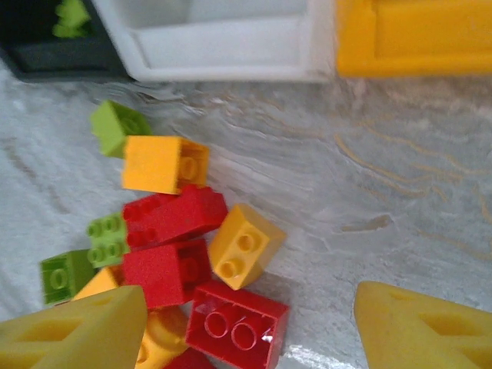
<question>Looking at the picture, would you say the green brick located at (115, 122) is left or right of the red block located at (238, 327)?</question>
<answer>left</answer>
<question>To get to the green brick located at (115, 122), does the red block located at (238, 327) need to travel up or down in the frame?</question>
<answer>up</answer>
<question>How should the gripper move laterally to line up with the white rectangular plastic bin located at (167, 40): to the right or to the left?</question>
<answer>left</answer>
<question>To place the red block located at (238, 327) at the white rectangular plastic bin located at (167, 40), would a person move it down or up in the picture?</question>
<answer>up</answer>
